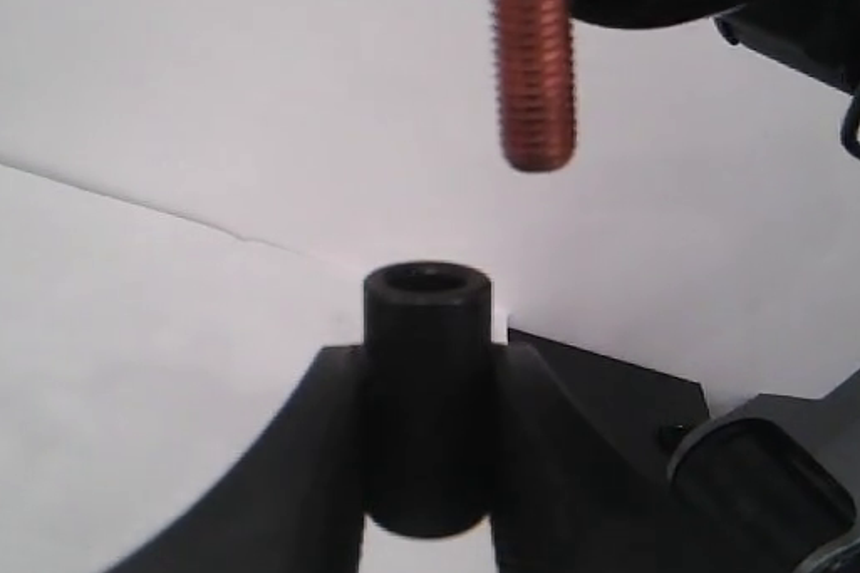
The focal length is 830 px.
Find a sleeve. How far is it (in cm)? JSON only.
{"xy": [428, 397], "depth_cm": 10.5}
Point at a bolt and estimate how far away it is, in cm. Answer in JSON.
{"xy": [527, 20], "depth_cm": 10.2}
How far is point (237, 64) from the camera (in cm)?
69.8
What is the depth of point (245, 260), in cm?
75.5
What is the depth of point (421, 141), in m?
0.70
